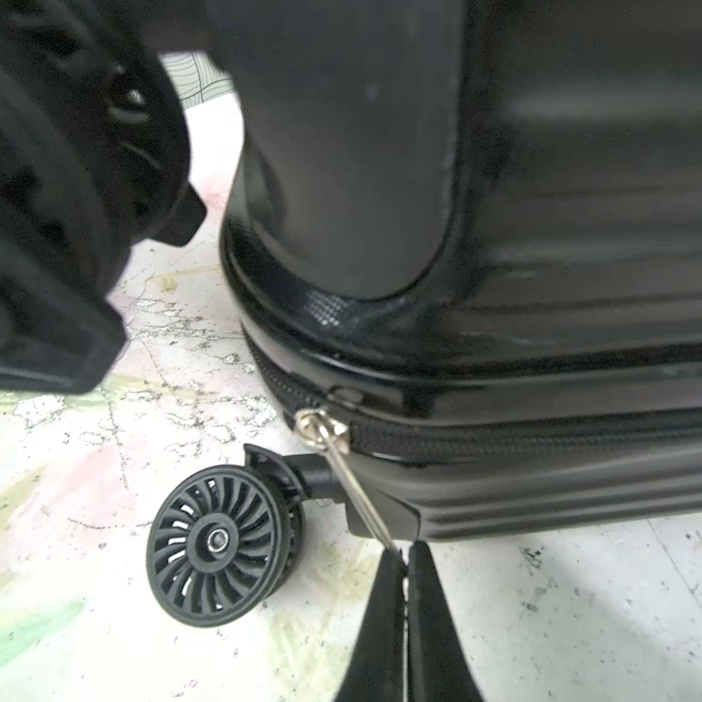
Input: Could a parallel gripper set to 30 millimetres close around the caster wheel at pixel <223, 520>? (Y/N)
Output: N
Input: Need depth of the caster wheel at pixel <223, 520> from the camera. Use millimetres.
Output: 157 millimetres
